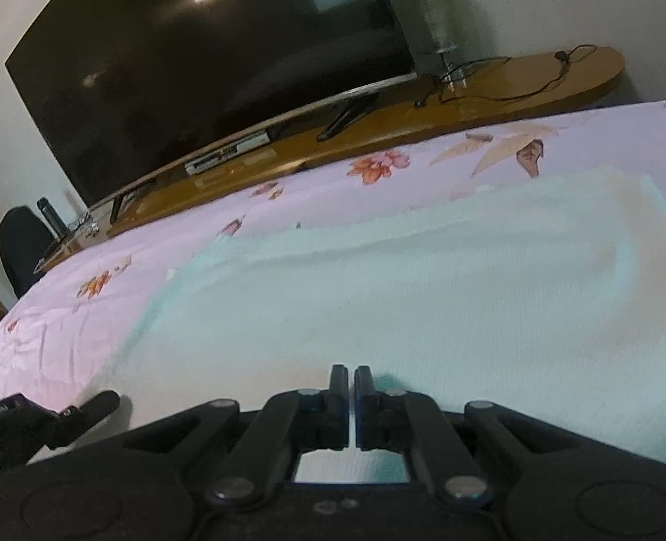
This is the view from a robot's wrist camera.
<question>At which pixel can you see any cloth, and how far away, in mm? If something is missing from the image, reply "missing".</question>
<answer>(x=441, y=303), 210 mm</answer>
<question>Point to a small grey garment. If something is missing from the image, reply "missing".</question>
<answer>missing</answer>
<question>Check whether the camera can see a wooden stand.</question>
<answer>Yes.</answer>
<question>Give a pixel on the television, and its distance along the optical axis in mm. If something is missing from the image, reply "missing".</question>
<answer>(x=213, y=44), 768 mm</answer>
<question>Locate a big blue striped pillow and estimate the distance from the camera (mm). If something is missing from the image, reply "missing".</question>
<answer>missing</answer>
